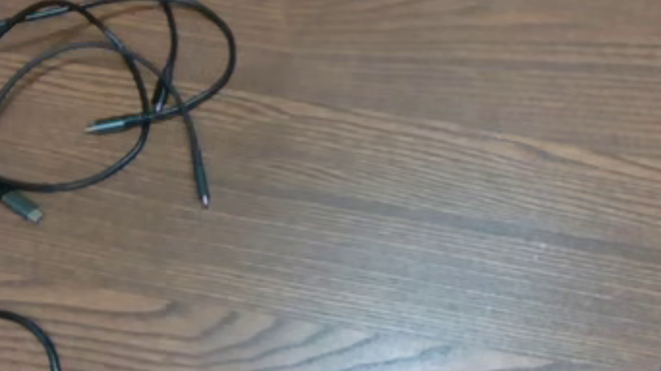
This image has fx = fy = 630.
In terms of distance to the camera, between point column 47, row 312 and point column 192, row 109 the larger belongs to point column 192, row 109.
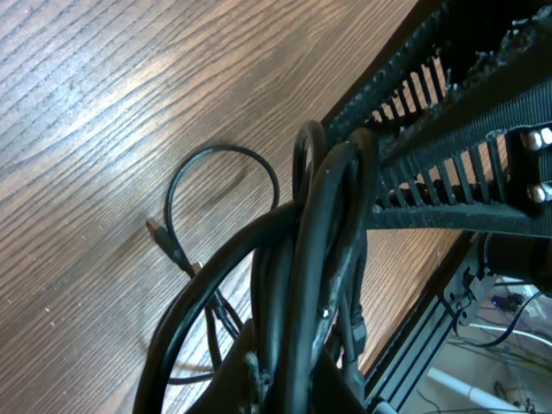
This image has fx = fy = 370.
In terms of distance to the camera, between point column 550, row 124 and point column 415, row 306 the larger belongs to point column 415, row 306.
